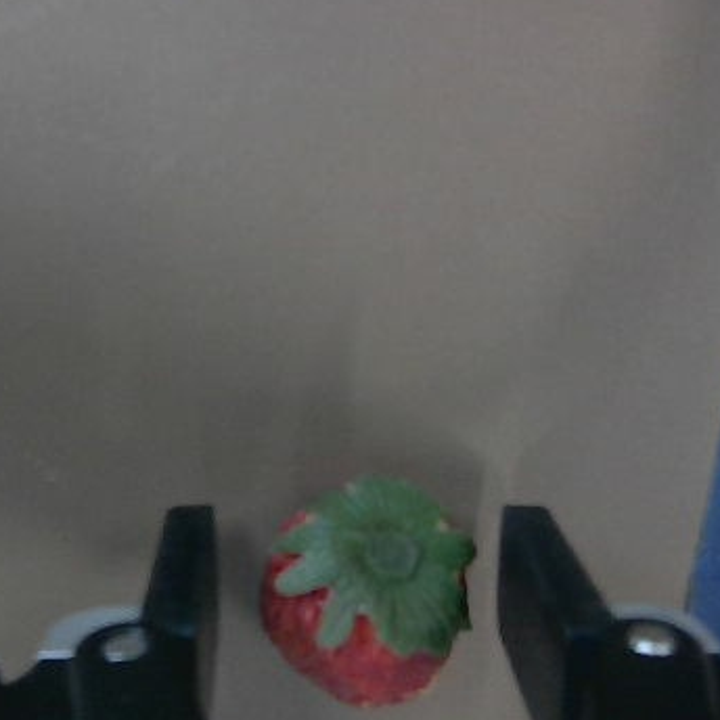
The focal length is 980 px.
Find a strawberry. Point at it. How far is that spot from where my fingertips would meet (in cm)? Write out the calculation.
Where the fingertips would meet: at (359, 573), depth ≈ 15.9 cm
Strawberry: at (363, 578), depth ≈ 13.9 cm
Ahead = object depth − fingertip depth = 13.9 − 15.9 = -2.0 cm
Right of the fingertips ≈ -0.1 cm
Down from the fingertips ≈ -0.4 cm
Straight-line distance = √(ahead² + right² + down²) = √((-2.0)² + (-0.1)² + (-0.4)²) = 2.0 cm
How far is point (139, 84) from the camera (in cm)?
13.8
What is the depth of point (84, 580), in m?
0.165
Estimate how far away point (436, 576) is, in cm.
14.0
